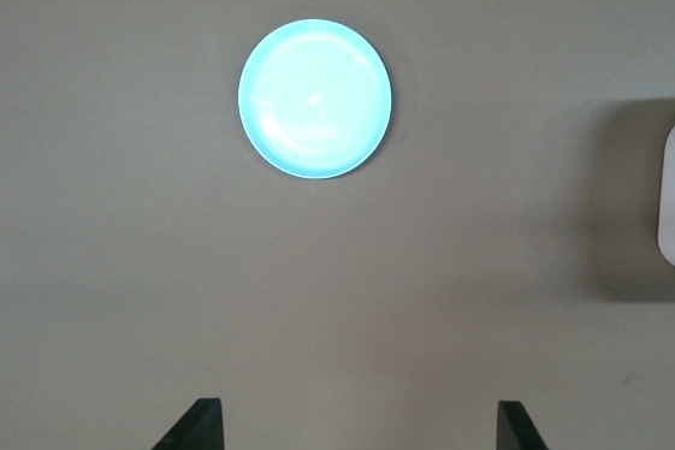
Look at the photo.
the light blue plate physical width	184 mm
depth of the light blue plate	568 mm
